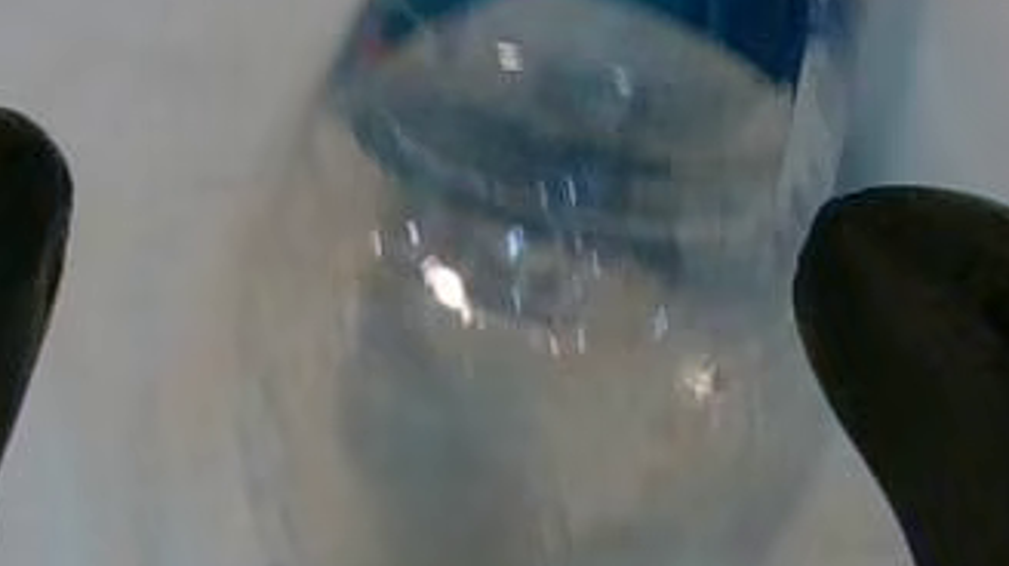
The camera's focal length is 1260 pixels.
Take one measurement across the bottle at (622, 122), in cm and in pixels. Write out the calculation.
Physical size ≈ 6.9 cm
Edges: (331, 63), (834, 166)
Size in the image = √((834 − 331)² + (166 − 63)²) = 513 px
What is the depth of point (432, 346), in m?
0.151
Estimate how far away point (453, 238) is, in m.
0.152
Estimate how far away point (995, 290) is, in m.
0.078
